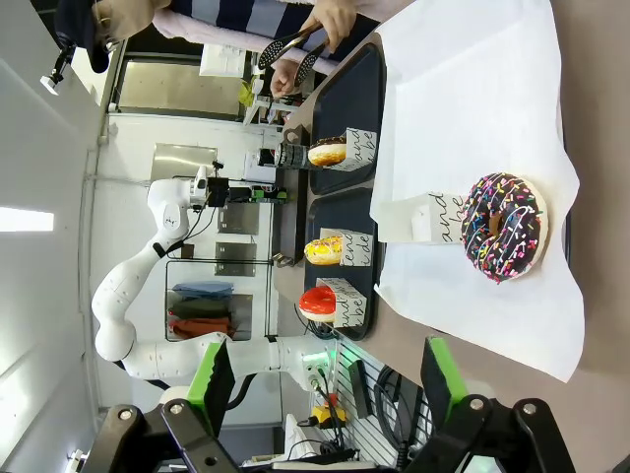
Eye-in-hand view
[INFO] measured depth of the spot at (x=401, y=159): 17.8 inches
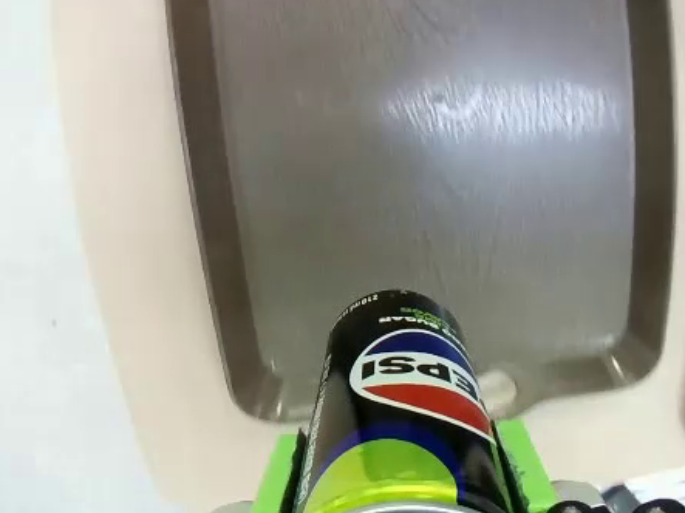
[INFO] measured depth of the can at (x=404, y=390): 5.3 inches
